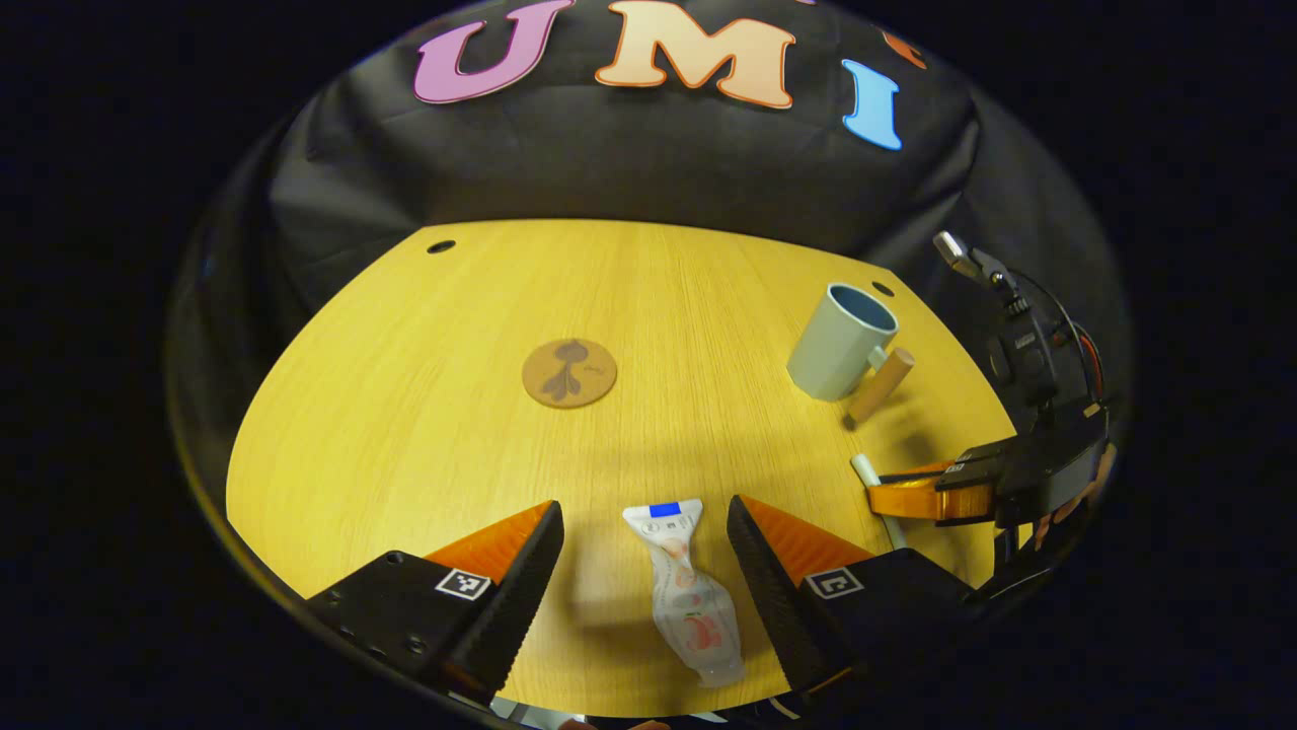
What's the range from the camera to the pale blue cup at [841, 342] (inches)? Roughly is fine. Maybe 9 inches.
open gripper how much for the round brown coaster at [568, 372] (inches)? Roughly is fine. Just about 3 inches.
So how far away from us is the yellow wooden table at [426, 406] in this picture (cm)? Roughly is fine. About 23 centimeters.
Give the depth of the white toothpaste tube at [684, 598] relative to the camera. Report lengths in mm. Roughly 137 millimeters from the viewpoint.
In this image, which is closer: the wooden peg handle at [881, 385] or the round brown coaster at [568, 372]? That's the wooden peg handle.
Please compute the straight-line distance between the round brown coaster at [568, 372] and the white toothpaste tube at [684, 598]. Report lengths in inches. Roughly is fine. Straight line: 9 inches.
